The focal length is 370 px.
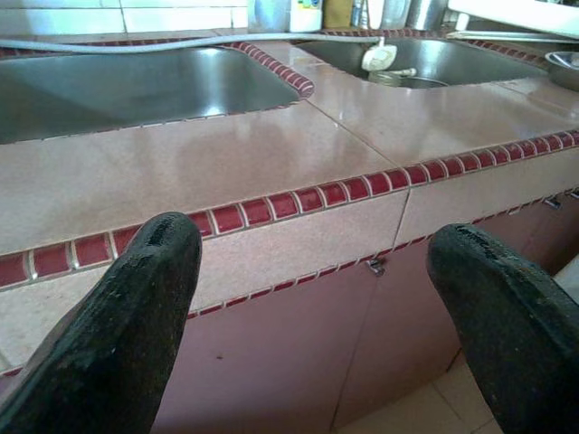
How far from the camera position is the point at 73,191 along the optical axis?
244 millimetres

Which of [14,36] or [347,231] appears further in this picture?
[14,36]

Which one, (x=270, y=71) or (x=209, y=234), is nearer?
(x=209, y=234)

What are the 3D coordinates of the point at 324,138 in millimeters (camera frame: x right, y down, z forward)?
(30, -71, 328)

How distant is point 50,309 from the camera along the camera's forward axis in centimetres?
20.5

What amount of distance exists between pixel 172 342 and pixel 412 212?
0.844 ft

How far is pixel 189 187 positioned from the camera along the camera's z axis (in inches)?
10.01

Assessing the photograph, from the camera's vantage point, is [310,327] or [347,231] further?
[310,327]

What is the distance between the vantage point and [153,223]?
9.0 centimetres

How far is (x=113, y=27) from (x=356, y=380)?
0.738 metres

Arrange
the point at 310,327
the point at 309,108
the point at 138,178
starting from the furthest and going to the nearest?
the point at 310,327 > the point at 309,108 > the point at 138,178

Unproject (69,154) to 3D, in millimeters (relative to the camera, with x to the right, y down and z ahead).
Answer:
(-174, -50, 283)

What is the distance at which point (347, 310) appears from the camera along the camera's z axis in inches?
18.47

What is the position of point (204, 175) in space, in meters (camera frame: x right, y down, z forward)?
(-0.064, -0.031, 0.268)

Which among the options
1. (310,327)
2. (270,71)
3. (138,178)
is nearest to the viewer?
(138,178)

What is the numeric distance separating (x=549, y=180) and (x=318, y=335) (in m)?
0.321

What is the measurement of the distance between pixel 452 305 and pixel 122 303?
0.075 m

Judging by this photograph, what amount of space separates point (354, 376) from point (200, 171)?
497 mm

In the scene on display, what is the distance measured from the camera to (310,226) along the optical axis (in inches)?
10.15

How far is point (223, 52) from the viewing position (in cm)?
60.4

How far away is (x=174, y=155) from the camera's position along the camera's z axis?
289mm

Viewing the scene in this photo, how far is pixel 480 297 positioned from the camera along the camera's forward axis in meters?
0.078

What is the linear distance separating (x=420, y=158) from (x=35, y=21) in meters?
0.623
